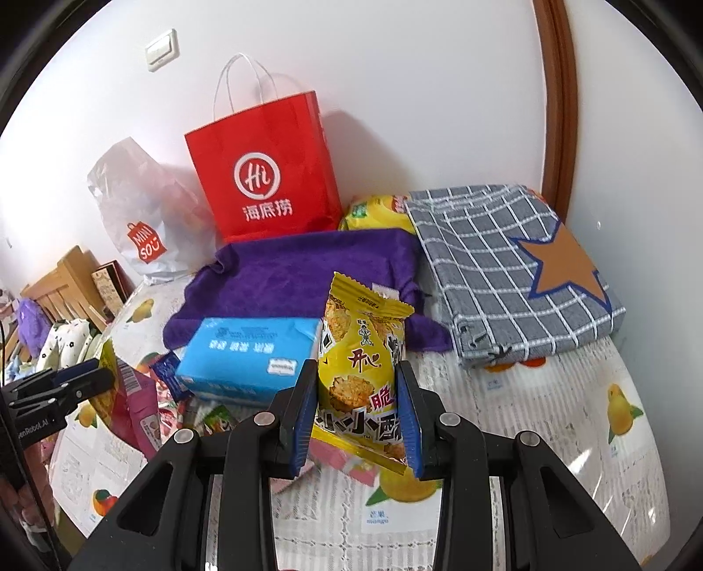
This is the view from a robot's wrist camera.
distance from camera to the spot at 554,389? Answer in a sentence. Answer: The camera is 21.7 centimetres from the spot at 554,389.
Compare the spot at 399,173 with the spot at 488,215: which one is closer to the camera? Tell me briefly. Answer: Closer: the spot at 488,215
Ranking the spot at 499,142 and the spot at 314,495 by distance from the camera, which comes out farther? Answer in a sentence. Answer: The spot at 499,142 is further away.
